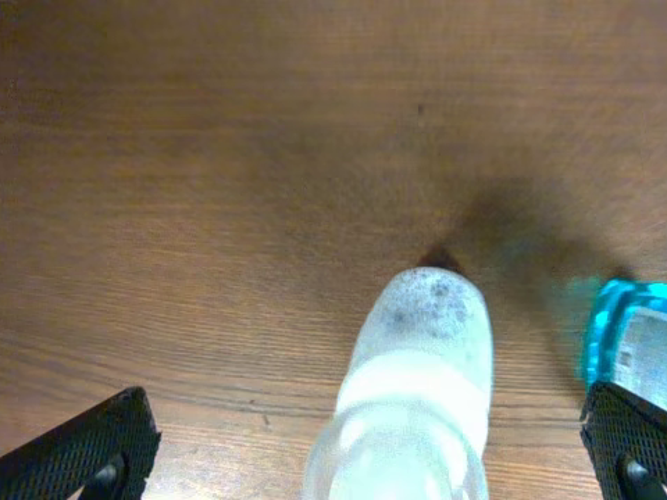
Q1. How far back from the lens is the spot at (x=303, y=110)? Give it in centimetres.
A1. Approximately 26.2 centimetres.

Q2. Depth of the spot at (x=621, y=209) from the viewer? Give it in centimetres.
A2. 21.7 centimetres or so.

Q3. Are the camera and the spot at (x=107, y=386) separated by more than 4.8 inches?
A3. Yes

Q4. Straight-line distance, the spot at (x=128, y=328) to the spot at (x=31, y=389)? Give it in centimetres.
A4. About 8.1 centimetres, straight-line.

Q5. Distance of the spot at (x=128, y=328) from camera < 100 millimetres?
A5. No

